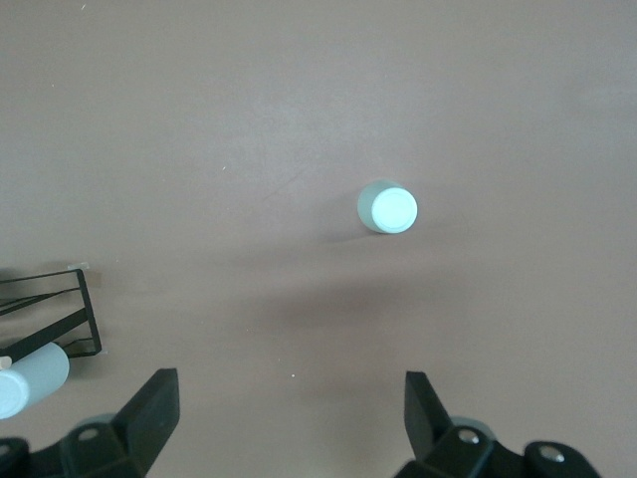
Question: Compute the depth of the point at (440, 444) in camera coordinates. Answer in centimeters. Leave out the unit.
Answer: 10.4

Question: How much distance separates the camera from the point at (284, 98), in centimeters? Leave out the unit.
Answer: 52.9

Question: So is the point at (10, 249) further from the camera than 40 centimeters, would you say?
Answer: yep

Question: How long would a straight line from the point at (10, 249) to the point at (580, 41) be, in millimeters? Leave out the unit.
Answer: 856

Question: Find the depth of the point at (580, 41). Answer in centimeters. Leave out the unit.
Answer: 52.2

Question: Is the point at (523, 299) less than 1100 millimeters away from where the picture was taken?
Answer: yep

